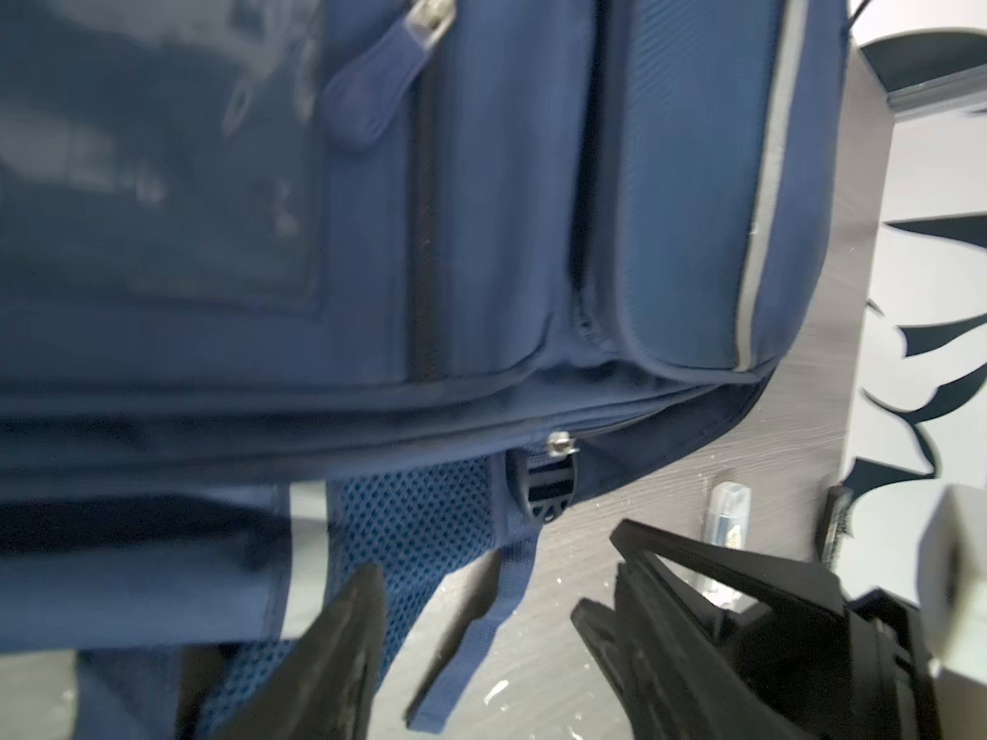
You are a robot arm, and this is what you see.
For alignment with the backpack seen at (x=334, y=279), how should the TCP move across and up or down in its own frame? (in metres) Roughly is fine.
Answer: 0.04 m to the left; 0.06 m up
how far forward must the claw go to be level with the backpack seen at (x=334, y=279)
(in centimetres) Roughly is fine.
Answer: around 3 cm
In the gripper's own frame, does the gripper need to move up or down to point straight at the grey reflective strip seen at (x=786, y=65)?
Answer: up
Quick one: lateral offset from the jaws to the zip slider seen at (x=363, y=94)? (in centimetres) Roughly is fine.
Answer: 3 cm to the left
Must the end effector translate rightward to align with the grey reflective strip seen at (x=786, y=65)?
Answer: yep
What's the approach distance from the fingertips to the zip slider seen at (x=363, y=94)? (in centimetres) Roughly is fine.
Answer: around 4 cm
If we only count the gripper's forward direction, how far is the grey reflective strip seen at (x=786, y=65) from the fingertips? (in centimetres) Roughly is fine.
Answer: around 15 cm
